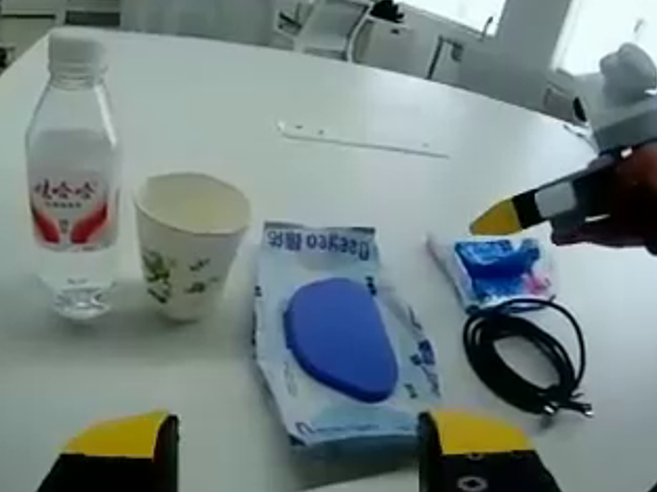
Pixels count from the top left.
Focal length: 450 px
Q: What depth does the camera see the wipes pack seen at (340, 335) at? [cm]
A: 29.8 cm
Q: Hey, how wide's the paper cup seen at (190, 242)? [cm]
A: 6.1 cm
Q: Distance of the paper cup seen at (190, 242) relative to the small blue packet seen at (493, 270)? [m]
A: 0.297 m
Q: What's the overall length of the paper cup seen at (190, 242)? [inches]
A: 3.8 in
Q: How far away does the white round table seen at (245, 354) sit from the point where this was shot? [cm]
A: 27.8 cm
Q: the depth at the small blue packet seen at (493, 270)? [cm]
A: 40.1 cm
